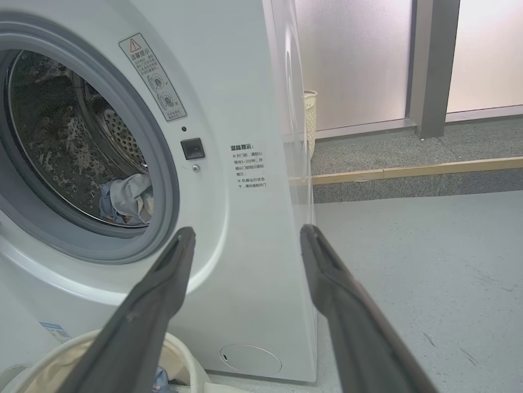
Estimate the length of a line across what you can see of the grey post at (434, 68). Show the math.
True size ≈ 13.7 cm
Edge pixels: (412, 67), (451, 70)
Apparent size = √((451 − 412)² + (70 − 67)²) = 39 px
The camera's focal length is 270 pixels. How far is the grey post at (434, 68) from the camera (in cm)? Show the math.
Distance = focal length × true size ÷ apparent size = 270 × 13.7 ÷ 39 = 94.8 cm
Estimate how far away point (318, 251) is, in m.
0.09
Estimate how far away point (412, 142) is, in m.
1.02
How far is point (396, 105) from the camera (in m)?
1.12
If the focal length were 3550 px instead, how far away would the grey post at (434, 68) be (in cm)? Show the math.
Distance = focal length × true size ÷ apparent size = 3550 × 13.7 ÷ 39 = 1247.1 cm
